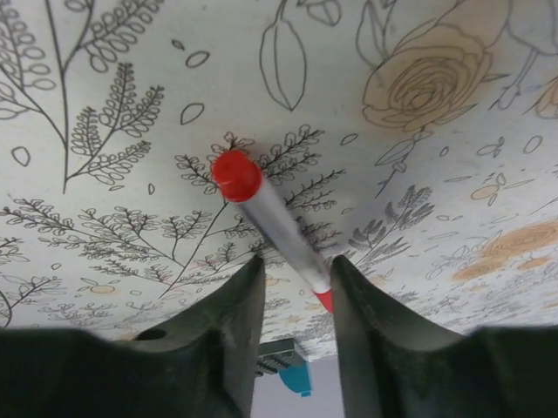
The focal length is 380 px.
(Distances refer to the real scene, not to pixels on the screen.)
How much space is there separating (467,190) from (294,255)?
63mm

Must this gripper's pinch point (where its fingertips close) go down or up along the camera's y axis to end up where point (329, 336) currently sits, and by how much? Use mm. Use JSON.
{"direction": "down", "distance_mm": 95}

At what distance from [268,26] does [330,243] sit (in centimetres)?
9.7

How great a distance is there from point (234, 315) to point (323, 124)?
0.156 feet

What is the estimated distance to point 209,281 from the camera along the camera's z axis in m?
0.163

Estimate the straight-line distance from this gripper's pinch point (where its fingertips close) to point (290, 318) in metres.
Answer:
0.112

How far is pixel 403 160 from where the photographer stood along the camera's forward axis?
0.101m

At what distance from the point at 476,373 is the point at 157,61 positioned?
0.063 meters

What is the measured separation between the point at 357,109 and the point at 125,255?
0.302 feet

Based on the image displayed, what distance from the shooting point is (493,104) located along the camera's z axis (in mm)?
85

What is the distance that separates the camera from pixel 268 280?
6.90 inches

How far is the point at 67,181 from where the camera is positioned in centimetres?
9.0

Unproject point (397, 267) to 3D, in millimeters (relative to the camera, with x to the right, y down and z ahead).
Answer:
(59, 30, 186)

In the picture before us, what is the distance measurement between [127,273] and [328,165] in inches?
3.56

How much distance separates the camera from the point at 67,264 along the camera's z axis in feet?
0.424

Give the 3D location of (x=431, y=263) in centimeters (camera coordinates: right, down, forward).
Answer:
(7.8, 2.8, 18.8)

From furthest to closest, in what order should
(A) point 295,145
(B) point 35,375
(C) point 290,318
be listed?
(C) point 290,318 → (A) point 295,145 → (B) point 35,375

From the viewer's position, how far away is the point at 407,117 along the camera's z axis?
3.36 inches

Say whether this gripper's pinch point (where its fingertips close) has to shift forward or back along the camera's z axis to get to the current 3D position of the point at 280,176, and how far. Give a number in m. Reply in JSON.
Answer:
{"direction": "back", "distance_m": 0.049}

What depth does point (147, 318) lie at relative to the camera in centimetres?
20.0

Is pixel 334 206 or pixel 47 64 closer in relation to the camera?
pixel 47 64

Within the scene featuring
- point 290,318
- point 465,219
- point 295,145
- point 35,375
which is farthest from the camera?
point 290,318

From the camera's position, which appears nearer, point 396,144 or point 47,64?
point 47,64

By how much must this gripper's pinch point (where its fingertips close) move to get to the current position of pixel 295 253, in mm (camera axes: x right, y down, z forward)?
(-2, -4, -17)

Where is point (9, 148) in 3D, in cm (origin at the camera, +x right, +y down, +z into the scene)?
(-5.4, -1.2, 7.8)

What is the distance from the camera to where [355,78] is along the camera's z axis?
0.073 meters

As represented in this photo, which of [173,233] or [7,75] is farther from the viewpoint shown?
[173,233]
